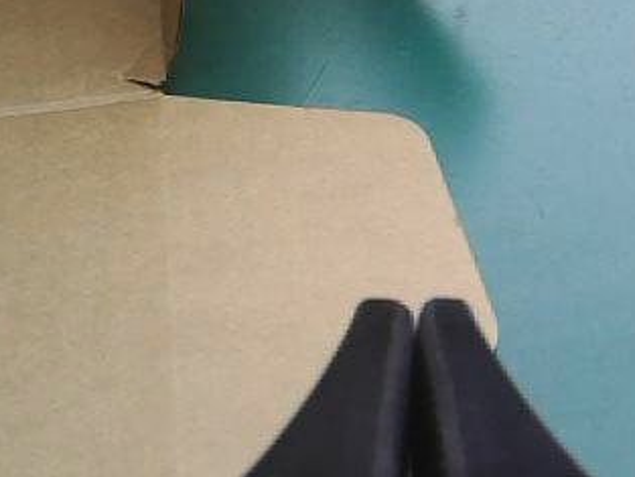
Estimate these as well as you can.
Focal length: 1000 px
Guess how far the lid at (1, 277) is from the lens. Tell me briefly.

The lid at (1, 277) is at a depth of 34.0 cm.

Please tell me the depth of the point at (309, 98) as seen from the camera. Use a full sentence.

The picture puts the point at (309, 98) at a depth of 39.7 cm.

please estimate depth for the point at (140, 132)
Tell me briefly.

The camera depth at the point at (140, 132) is 38.4 cm.

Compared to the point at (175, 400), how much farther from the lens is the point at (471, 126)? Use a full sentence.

With the point at (175, 400) set to zero depth, the point at (471, 126) sits at 7.3 cm.

